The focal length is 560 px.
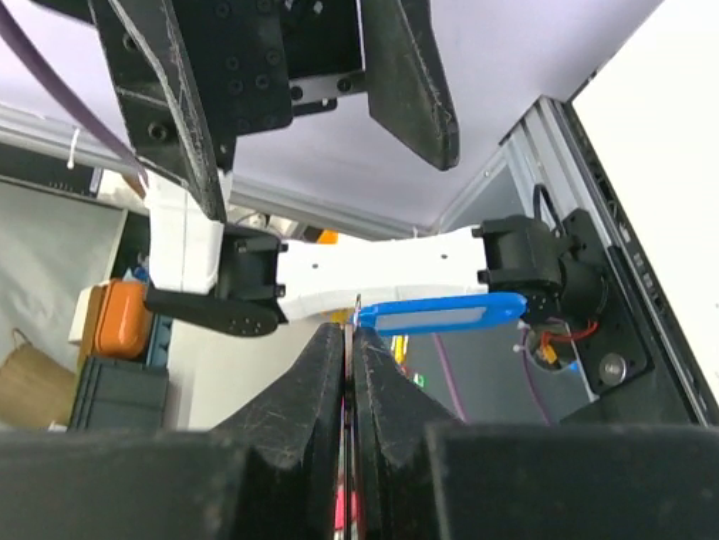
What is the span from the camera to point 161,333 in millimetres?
2463

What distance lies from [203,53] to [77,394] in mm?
2206

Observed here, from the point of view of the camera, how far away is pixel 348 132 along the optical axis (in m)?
0.741

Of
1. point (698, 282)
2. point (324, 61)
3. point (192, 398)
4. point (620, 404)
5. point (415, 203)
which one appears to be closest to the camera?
point (324, 61)

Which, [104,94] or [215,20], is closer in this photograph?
[215,20]

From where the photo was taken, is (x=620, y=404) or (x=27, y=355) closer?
(x=620, y=404)

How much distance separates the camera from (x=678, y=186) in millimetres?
520

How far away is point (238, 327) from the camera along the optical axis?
0.538m

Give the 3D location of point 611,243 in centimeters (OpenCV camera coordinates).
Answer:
(26.1, -2.7, 57.7)

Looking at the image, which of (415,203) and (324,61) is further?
(415,203)

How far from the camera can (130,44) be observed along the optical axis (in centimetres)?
18.3

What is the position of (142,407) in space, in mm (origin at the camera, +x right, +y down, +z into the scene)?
(-841, 532, 2164)

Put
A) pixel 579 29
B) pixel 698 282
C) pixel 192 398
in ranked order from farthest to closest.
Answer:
pixel 192 398 → pixel 579 29 → pixel 698 282

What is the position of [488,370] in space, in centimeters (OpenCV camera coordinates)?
(16.3, 12.7, 71.0)

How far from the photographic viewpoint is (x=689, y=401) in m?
0.468

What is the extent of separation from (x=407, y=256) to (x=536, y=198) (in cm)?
25.2

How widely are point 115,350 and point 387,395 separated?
96.19 inches

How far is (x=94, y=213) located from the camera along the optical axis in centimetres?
298.7

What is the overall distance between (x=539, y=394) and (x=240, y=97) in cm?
52.0

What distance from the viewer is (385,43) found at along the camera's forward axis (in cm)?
17.9

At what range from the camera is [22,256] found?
265.5 cm

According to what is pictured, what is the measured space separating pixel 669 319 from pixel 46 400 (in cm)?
218.6

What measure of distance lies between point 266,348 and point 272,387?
2544 millimetres
